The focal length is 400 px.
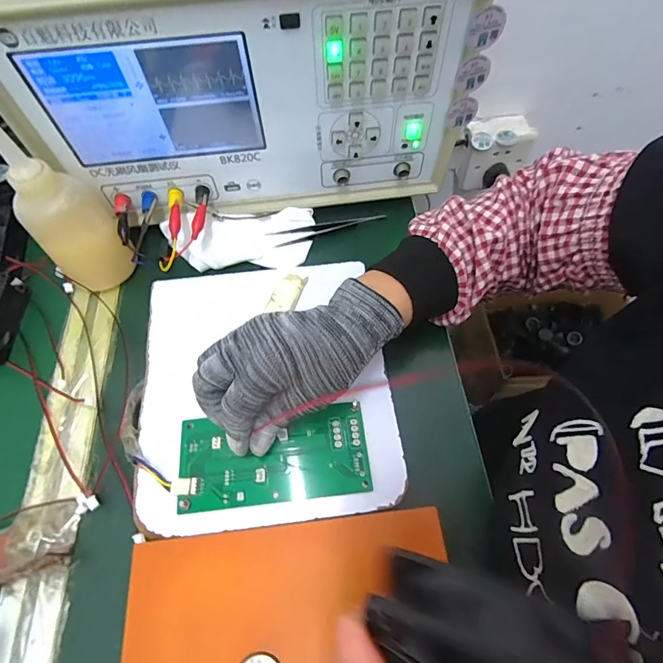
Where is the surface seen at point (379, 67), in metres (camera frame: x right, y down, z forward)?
(0.036, -0.196, 0.295)

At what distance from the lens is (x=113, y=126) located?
1.037ft

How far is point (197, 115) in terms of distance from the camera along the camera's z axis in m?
0.317

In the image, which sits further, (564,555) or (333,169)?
(333,169)

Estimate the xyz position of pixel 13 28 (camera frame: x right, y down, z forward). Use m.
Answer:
(-0.202, -0.193, 0.252)

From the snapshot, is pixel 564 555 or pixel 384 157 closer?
pixel 564 555

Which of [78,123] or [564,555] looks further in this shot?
[78,123]

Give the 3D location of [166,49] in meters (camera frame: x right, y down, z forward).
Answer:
(-0.114, -0.195, 0.274)

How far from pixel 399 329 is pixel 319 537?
0.149 metres

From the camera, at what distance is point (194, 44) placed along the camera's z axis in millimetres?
274

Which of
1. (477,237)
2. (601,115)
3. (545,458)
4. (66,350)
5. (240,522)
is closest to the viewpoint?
(545,458)

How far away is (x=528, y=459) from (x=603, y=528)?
0.055m

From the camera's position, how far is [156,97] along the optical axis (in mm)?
301

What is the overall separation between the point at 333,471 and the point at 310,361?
3.54 inches

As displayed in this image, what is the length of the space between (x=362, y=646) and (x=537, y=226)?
0.299 metres

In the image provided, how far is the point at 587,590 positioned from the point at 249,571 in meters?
0.188

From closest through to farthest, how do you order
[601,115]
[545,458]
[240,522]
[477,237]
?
[545,458], [240,522], [477,237], [601,115]

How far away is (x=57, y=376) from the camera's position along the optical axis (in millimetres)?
335

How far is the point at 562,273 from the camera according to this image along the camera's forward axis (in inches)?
12.02

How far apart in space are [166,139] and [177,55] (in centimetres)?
6.9

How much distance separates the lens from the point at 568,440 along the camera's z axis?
0.224 metres

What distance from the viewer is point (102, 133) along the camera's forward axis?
0.319m

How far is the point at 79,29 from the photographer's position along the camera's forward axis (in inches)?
10.12
